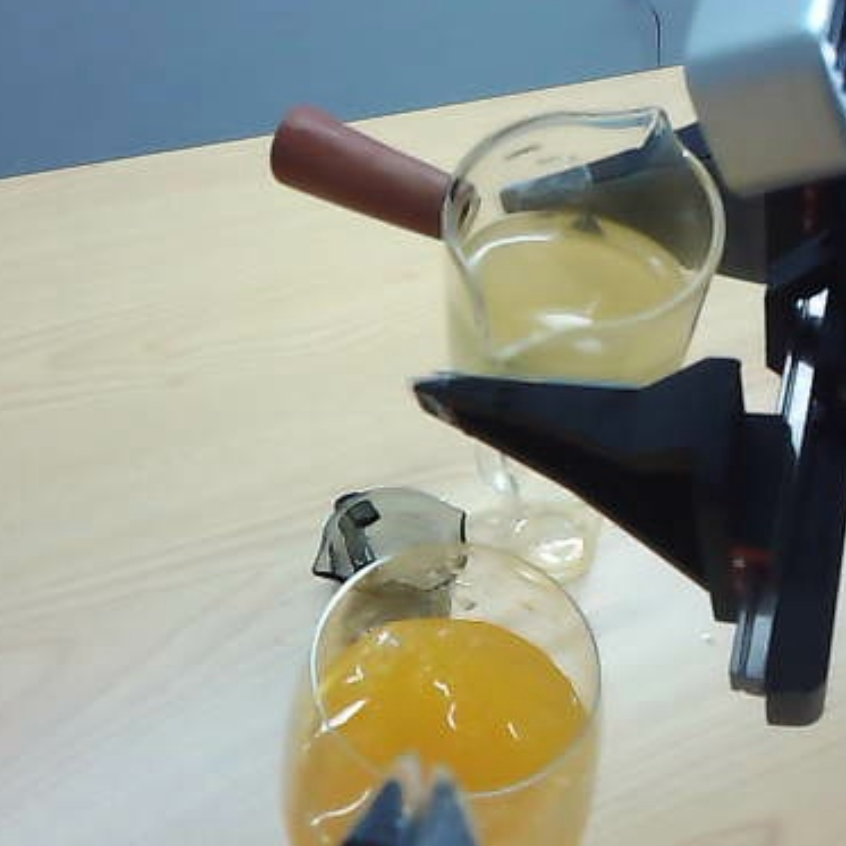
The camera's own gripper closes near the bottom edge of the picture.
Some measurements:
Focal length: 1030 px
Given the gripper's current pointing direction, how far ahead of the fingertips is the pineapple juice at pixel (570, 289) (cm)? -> 13.7cm
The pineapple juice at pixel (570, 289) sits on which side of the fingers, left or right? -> Right
